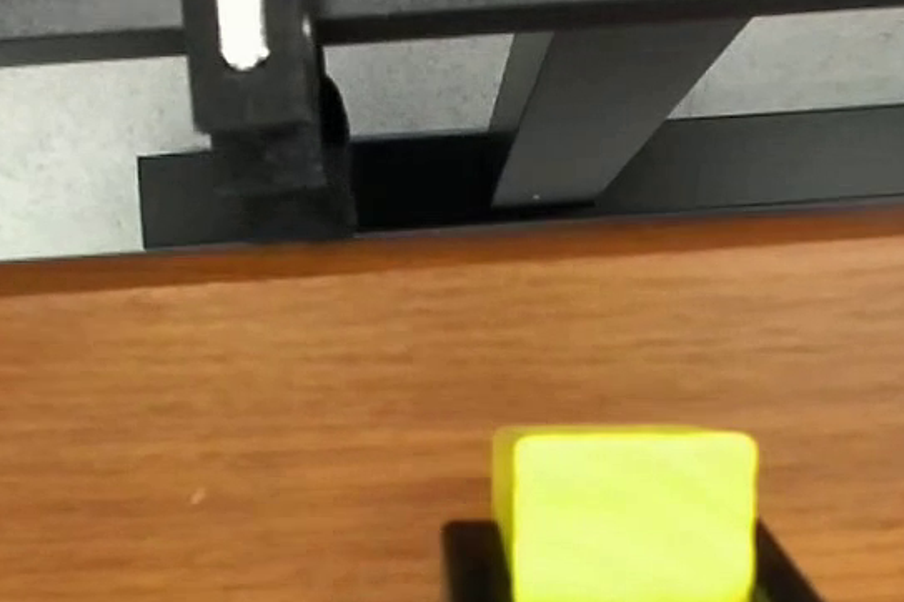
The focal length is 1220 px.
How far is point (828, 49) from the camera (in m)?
0.95
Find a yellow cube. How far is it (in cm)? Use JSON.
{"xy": [623, 499], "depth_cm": 15.7}
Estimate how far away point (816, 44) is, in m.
0.95
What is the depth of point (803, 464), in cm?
21.9
